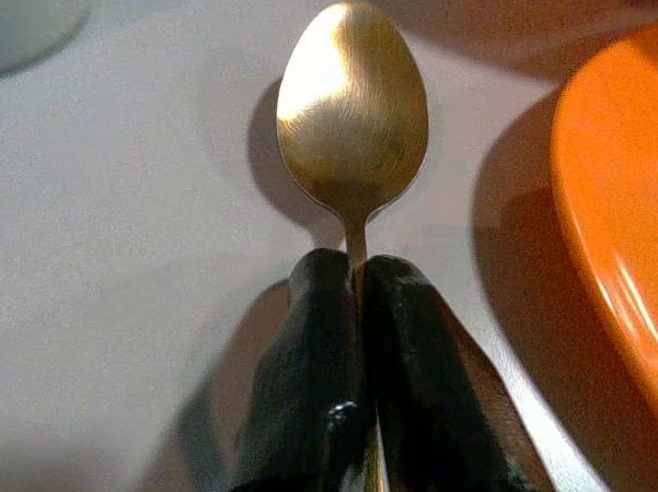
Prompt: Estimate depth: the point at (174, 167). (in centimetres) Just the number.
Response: 12.0

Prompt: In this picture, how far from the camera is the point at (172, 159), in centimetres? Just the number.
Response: 12.1

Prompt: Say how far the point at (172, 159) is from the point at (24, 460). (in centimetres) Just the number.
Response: 7.7

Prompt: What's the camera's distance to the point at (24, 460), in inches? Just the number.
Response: 3.7

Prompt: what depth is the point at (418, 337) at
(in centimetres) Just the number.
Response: 6.7

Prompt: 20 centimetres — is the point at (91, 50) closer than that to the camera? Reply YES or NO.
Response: YES

